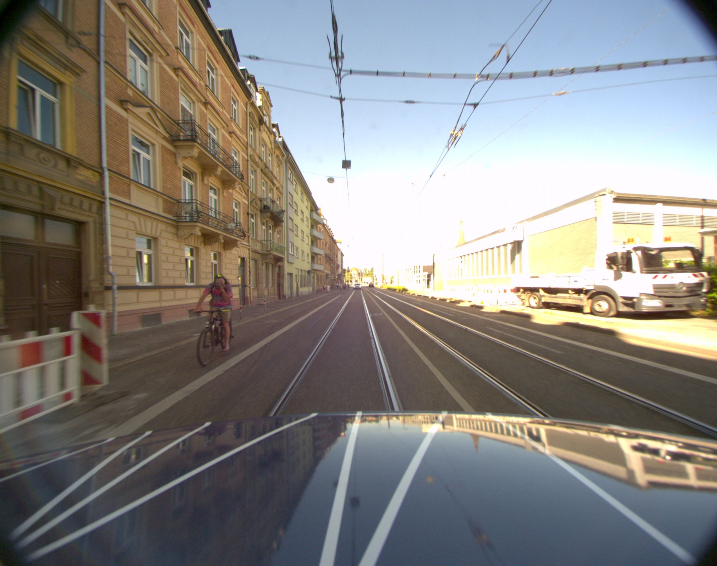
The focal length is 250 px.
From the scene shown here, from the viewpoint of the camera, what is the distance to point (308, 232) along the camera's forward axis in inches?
1521

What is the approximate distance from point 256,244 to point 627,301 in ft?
66.3

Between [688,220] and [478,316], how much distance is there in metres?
13.0

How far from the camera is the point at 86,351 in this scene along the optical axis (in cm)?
332

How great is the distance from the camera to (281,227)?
989 inches

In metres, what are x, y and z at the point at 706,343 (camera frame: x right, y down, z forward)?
(8.28, 1.39, 6.02)

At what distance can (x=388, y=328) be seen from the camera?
30.2 feet

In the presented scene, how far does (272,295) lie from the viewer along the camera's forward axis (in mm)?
22368

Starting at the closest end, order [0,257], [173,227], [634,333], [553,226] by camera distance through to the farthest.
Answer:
[0,257] < [634,333] < [173,227] < [553,226]

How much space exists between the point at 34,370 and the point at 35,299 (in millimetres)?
5631

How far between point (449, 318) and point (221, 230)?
13.0m

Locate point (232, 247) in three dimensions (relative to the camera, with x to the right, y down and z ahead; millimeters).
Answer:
(-7237, -2192, 14339)

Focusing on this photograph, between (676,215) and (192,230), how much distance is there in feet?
79.1

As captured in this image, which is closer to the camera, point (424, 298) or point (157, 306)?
point (157, 306)

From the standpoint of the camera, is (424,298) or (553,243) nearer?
(553,243)

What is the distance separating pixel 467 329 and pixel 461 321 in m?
1.98

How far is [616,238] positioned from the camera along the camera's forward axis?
499 inches

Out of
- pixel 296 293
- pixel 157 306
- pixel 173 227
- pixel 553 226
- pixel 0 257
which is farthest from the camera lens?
pixel 296 293

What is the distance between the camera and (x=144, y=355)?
6.12 metres

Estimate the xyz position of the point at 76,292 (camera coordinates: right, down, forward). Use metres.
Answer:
(-8.03, 0.19, 7.12)

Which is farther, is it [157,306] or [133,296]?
[157,306]

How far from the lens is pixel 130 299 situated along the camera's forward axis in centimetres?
848

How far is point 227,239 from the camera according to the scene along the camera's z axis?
13479 mm
